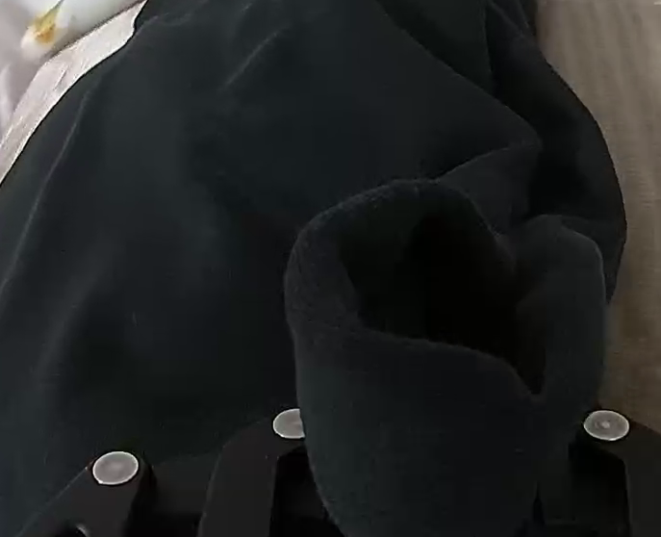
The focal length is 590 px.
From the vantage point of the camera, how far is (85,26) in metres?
0.518

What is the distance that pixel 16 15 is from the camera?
59.0 centimetres

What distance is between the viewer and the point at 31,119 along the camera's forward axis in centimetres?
50.6

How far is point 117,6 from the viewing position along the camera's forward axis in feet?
1.617

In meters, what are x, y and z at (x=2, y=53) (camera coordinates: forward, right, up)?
(0.592, -0.394, 0.223)

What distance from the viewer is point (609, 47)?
0.189 m

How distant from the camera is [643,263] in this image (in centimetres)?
14.8

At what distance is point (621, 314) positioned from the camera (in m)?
0.145

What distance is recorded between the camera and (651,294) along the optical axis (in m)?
0.143

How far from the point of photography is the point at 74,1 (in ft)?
1.680
